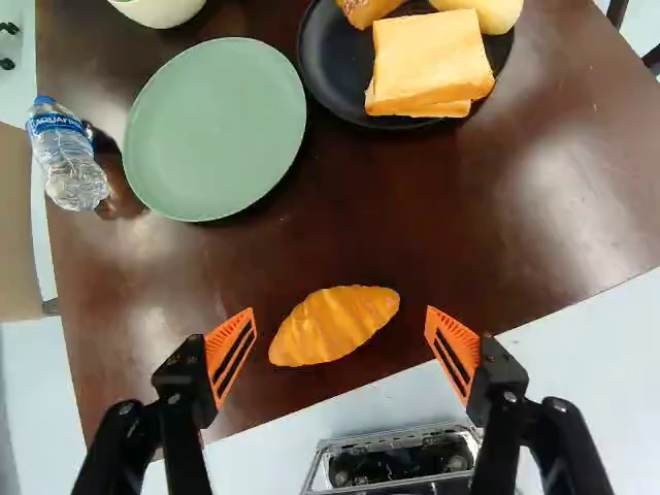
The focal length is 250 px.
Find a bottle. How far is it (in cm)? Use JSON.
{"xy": [76, 183], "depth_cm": 29.9}
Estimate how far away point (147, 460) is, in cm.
10.6
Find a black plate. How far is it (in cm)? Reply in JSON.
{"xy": [335, 52], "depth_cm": 31.7}
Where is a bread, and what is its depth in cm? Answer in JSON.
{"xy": [498, 14], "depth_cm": 25.6}
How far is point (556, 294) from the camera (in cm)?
24.1
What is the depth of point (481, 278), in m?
0.254
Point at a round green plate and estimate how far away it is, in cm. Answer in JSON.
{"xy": [217, 126], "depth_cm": 32.4}
